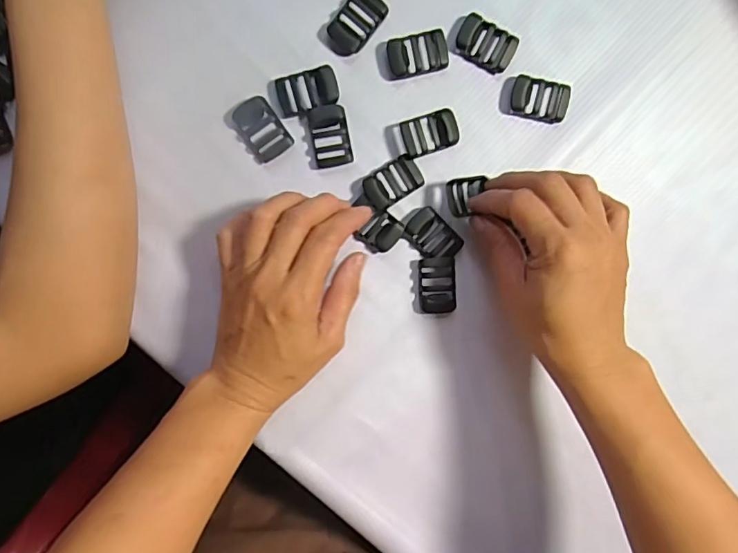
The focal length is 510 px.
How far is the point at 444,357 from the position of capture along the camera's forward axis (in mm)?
360

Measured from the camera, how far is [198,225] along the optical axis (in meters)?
0.339

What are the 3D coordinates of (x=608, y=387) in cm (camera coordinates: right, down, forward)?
(12.7, 5.9, 27.0)

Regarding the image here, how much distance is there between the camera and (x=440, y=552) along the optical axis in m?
0.374

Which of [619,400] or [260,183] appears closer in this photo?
[619,400]

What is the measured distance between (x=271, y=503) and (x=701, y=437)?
1.156 ft

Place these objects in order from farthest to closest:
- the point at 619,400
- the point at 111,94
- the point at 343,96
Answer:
the point at 343,96, the point at 111,94, the point at 619,400

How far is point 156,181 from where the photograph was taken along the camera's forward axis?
33.2cm

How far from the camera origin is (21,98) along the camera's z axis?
276 mm

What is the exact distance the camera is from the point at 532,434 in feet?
1.213

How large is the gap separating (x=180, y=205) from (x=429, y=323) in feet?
0.607

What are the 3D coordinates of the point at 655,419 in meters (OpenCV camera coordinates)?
(0.152, 0.076, 0.269)

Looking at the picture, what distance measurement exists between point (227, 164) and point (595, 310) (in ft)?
0.792

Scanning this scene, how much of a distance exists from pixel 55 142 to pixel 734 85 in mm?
431

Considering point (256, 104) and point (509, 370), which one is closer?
point (256, 104)

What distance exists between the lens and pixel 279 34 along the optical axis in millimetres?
327

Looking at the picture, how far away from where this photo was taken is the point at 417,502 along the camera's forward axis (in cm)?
37.0

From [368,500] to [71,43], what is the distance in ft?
1.135

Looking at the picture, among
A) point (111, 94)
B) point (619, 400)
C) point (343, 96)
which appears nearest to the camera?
point (619, 400)

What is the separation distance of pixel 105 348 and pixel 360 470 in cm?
19.1

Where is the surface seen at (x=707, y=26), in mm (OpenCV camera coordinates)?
(227, -168, 341)

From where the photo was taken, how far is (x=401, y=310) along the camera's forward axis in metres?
0.350
